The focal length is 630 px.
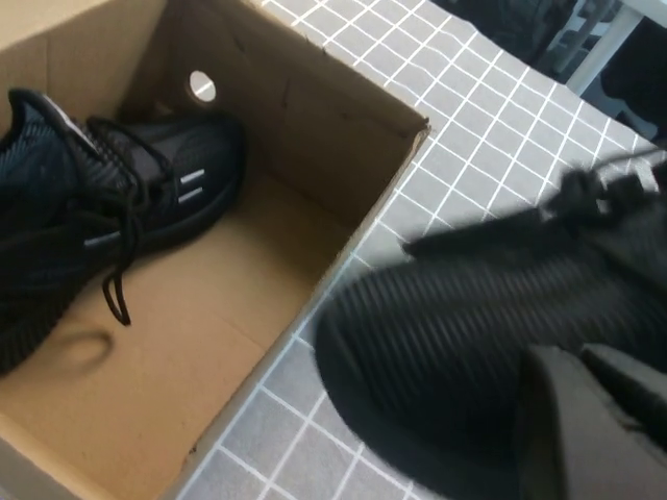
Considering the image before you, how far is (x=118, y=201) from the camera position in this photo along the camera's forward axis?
0.365 meters

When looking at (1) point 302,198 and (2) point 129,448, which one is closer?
(2) point 129,448

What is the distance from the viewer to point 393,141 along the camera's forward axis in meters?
0.457

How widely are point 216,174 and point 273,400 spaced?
0.165m

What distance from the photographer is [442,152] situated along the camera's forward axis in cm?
63.4

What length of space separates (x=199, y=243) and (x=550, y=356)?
1.277 feet

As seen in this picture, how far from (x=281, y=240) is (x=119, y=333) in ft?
0.480

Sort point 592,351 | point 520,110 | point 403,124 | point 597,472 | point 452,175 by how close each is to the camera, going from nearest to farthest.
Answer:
point 597,472 → point 592,351 → point 403,124 → point 452,175 → point 520,110

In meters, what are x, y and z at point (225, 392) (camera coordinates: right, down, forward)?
(-0.067, 0.083, 0.408)

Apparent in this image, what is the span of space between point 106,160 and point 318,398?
0.204 m

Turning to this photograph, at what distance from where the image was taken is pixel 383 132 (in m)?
0.457

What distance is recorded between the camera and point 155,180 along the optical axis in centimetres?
40.1

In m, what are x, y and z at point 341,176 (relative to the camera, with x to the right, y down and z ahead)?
(0.009, -0.070, 0.500)

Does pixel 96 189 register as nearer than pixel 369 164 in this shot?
Yes

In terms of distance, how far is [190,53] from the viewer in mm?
491

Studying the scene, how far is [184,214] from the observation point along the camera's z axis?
1.428 ft

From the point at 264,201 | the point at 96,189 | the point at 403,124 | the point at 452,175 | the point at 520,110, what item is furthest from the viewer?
the point at 520,110

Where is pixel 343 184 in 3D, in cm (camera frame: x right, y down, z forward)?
(1.1, -6.3, 50.4)

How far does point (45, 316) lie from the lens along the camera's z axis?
37.2 cm

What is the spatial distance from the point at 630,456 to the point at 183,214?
0.390m

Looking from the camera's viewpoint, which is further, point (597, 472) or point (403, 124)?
point (403, 124)

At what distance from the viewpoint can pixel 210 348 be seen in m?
0.422

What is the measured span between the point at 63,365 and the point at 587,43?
1.976m
